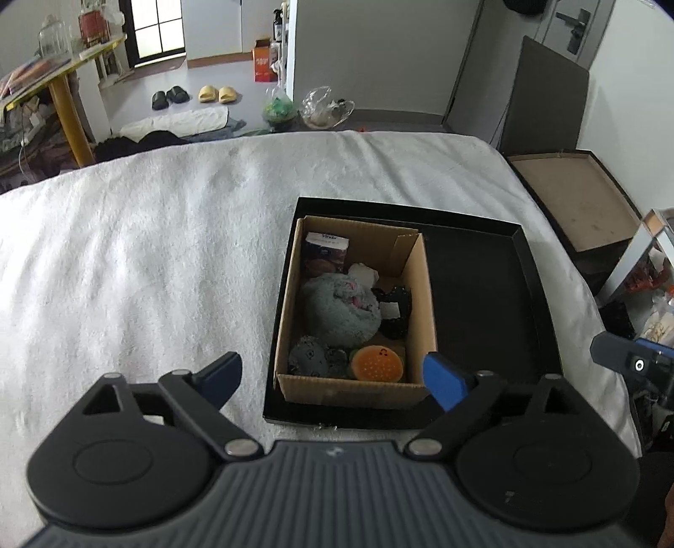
* **deeper of the orange dotted ball at (376, 365) and the point at (415, 80):** point at (415, 80)
* **estimated depth of the grey knobbly ball at (308, 358) (centimeters):** 32
* **the brown cardboard box at (421, 304) distance from the white bed cover at (148, 253) (centimeters):** 40
* **more distant: the white bed cover at (148, 253) or the small printed carton at (327, 253):** white bed cover
* **measured distance the open brown box at (577, 198) to the grey knobbly ball at (308, 358) (centimeters):** 77
* **depth to the grey fluffy plush at (339, 306) (centimeters):** 32
* **Euclidean distance the small printed carton at (327, 253) to the shallow black tray at (485, 295) (centimeters):** 25
* **distance from the black soft toy at (396, 312) to the orange dotted ball at (376, 365) (centimeters):** 7
